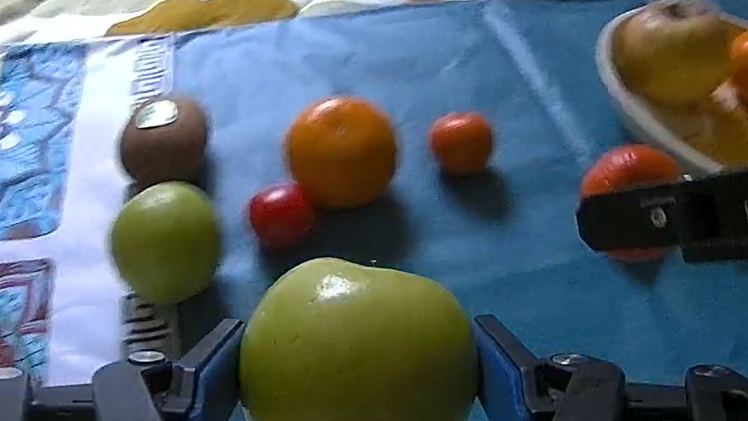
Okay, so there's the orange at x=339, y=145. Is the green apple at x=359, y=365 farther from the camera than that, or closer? Closer.
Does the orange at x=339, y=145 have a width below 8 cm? Yes.
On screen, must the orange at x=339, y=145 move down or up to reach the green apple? Down.
